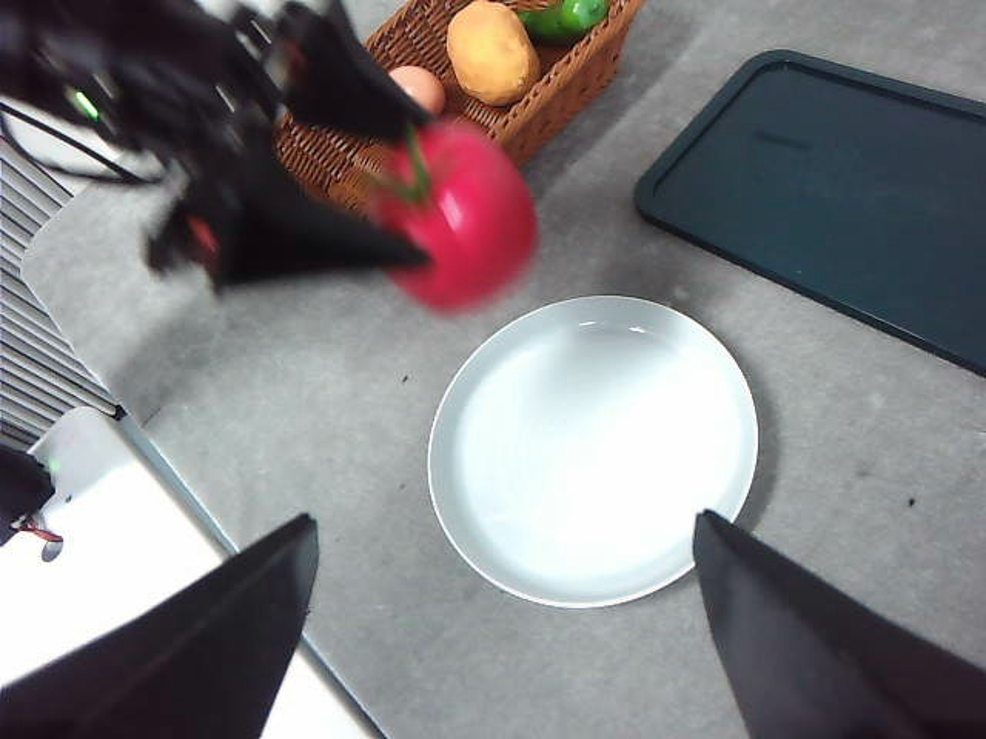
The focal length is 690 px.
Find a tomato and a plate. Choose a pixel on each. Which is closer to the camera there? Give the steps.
Tomato: pixel (464, 216), depth ≈ 26.4 cm
Plate: pixel (593, 447), depth ≈ 39.5 cm
Depths: 26.4 < 39.5
Answer: tomato
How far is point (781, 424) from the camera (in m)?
0.37
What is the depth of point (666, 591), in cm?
34.8
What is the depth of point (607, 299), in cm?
42.2
